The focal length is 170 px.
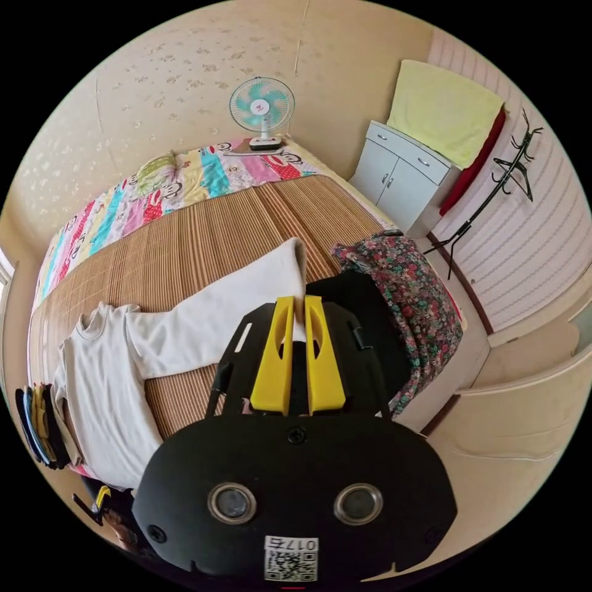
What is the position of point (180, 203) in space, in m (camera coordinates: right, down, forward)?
(-0.499, -0.427, 0.578)

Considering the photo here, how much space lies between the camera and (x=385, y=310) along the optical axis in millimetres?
356

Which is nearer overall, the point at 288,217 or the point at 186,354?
the point at 186,354

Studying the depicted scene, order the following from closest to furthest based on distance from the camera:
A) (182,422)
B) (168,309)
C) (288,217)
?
1. (182,422)
2. (168,309)
3. (288,217)

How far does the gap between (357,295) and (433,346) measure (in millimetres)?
249

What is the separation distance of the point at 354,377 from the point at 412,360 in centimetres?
36.0

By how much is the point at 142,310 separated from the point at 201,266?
220 mm

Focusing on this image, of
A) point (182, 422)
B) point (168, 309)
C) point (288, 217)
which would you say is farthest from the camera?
point (288, 217)

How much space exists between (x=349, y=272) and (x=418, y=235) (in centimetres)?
164.3

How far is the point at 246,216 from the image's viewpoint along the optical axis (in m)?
0.552

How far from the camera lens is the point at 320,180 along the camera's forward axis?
2.230 feet

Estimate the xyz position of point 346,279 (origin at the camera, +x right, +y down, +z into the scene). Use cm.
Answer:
(11.5, -5.4, 39.0)

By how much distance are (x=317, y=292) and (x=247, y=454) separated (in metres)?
0.348

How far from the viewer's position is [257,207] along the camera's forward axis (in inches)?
22.59

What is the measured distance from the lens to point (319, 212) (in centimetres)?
57.8

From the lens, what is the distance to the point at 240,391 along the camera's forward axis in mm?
62

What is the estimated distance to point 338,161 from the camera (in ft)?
4.580

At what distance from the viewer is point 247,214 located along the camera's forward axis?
1.820ft

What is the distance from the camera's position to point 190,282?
17.00 inches

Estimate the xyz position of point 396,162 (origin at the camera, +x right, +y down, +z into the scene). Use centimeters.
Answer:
(87.8, -123.0, 107.1)

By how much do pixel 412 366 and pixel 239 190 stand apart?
852 mm

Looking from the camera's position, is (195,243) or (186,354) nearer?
(186,354)

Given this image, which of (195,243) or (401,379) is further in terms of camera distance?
(195,243)
